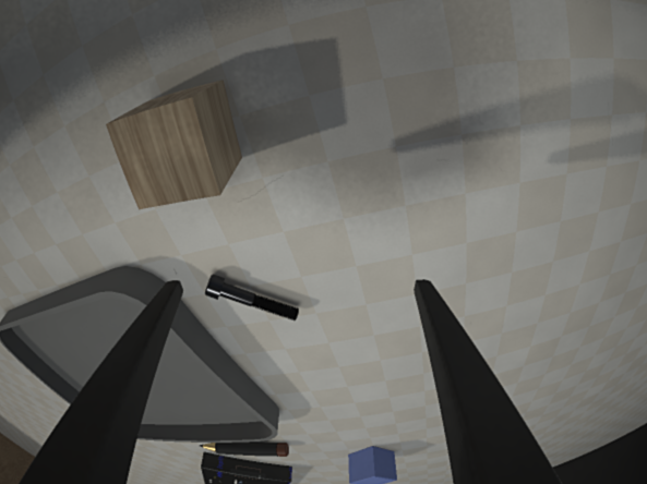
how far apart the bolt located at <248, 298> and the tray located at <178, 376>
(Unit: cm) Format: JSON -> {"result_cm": 12.5}
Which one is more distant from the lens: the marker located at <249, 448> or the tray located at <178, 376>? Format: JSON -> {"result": "marker"}
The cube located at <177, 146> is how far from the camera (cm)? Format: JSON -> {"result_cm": 10.0}
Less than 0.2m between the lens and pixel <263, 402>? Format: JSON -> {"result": false}
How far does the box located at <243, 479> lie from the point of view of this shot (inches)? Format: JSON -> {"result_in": 14.0}
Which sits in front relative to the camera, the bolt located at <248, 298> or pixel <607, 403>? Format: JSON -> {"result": "bolt located at <248, 298>"}
